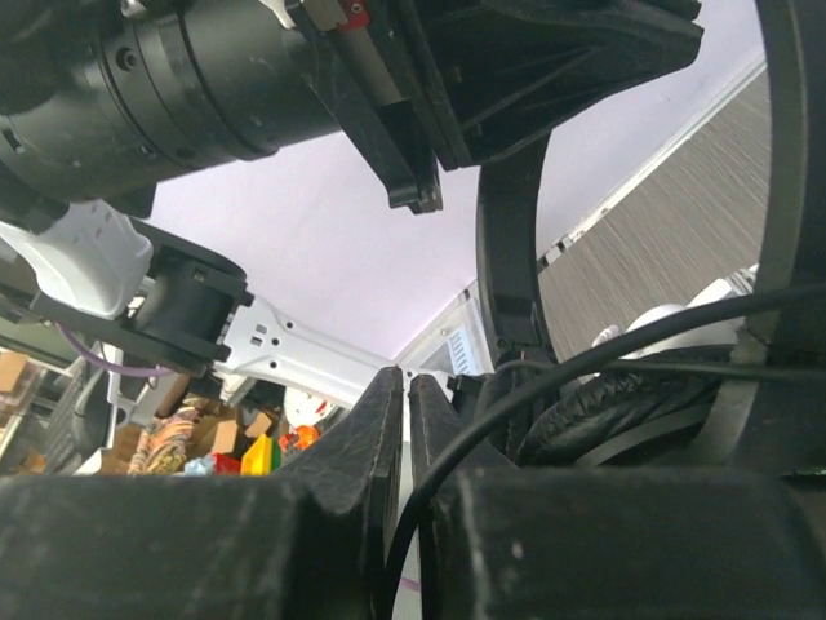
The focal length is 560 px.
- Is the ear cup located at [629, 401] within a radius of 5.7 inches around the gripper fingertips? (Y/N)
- Y
